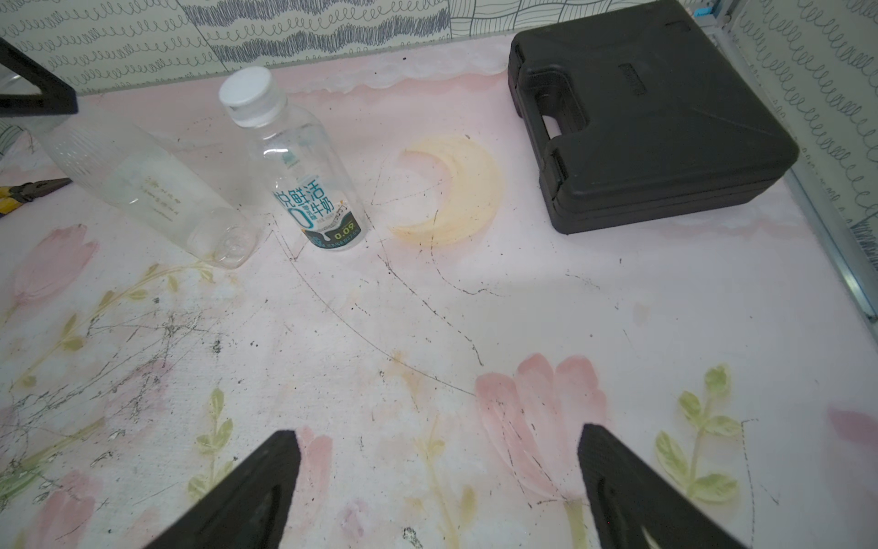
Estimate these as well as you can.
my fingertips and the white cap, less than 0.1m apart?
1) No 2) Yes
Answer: 1
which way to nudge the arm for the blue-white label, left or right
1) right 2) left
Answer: 2
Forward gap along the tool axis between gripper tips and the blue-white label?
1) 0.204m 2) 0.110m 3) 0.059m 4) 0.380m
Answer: 1
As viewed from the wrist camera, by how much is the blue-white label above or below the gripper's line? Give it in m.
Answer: 0.009m up.
